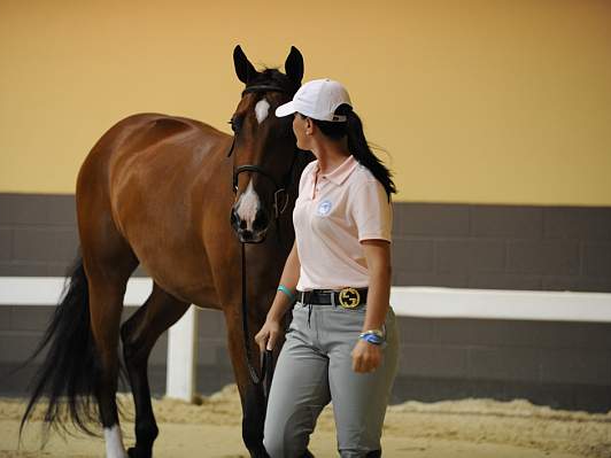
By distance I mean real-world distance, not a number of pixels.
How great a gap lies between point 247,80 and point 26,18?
5638mm

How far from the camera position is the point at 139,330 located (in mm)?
10337

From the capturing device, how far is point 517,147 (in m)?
12.8

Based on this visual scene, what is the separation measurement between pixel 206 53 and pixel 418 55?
1302 mm

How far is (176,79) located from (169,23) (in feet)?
1.13

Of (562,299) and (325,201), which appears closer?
(325,201)

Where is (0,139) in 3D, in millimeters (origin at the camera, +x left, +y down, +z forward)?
(1892, -556, 13346)

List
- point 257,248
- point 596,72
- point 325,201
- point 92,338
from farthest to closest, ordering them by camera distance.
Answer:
point 596,72 → point 92,338 → point 257,248 → point 325,201

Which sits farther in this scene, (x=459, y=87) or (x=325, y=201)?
(x=459, y=87)

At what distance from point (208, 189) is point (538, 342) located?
15.5 feet

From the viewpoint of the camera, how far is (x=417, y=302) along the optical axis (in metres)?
12.0

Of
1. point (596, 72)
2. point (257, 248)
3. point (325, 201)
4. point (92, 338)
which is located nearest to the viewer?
point (325, 201)

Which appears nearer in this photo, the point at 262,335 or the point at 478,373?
the point at 262,335

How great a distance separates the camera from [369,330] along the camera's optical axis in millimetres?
5547

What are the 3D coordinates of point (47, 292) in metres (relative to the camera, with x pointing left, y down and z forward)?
(1.49, 0.37, 12.47)

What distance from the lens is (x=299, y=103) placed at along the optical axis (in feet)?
19.5

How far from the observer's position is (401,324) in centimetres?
1310

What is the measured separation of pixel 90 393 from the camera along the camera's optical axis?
33.5 feet

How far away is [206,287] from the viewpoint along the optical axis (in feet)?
29.2

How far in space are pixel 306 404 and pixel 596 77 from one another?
23.6 ft

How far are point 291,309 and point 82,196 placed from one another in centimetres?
253

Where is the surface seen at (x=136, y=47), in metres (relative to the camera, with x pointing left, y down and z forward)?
(1.04, -1.11, 13.14)

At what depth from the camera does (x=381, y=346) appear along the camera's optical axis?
18.4ft
